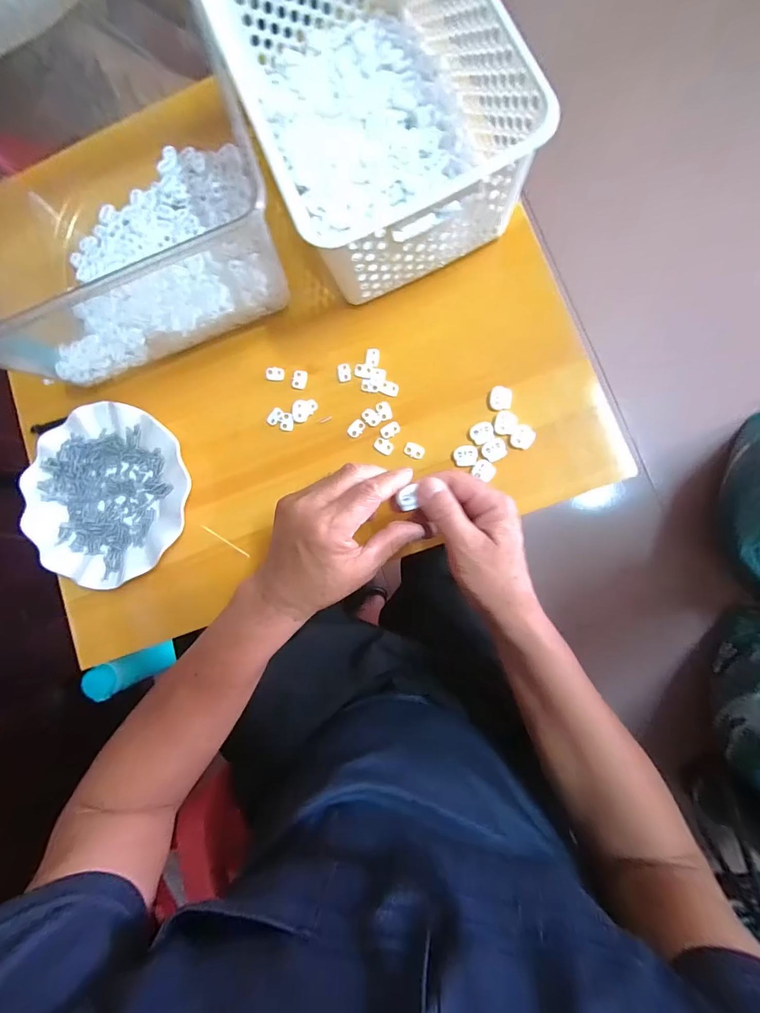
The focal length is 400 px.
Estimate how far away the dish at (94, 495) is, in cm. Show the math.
Edges: (105, 400), (105, 590)
Physical span ≈ 20.2 cm
Span in pixels = 590 - 400 = 190 px
Distance = focal length * physical span / span in pixels = 400 * 20.2 / 190 = 42.5 cm
